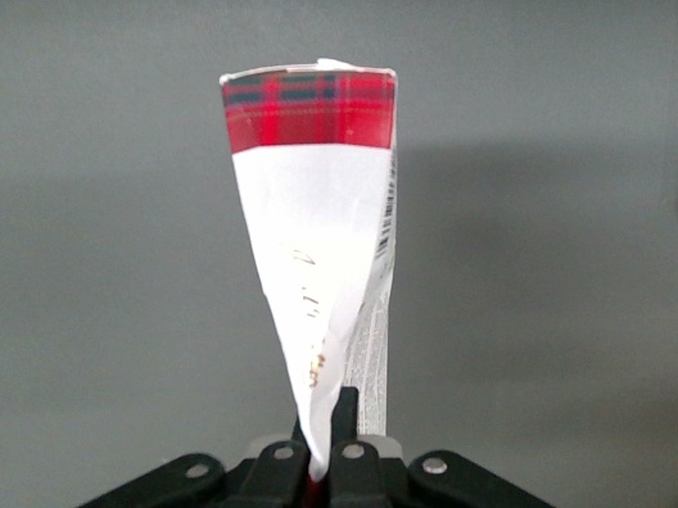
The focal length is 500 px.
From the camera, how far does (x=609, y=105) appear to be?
42.6cm

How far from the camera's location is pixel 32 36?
43.6 centimetres

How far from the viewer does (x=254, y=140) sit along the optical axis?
12.6cm

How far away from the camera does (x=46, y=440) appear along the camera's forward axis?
58.3 cm

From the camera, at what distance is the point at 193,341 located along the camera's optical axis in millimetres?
529

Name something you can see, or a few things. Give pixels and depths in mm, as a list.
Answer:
- red cookie box [315,257]: 125 mm

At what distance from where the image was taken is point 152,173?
47.1 centimetres

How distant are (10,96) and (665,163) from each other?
595 mm

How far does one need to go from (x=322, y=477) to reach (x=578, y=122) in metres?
0.417

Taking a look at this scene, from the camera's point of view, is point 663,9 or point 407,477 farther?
point 663,9

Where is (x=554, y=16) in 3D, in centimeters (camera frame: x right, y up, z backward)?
(18.1, 20.0, -40.5)

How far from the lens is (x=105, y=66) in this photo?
441 millimetres

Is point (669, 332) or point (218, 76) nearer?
point (218, 76)

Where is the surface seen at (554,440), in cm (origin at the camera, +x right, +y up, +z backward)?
(24.2, -21.0, -54.8)

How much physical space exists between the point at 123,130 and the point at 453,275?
1.107ft

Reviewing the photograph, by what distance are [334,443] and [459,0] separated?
39.6cm

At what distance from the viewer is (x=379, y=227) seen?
0.126m

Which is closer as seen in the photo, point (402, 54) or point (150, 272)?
point (402, 54)
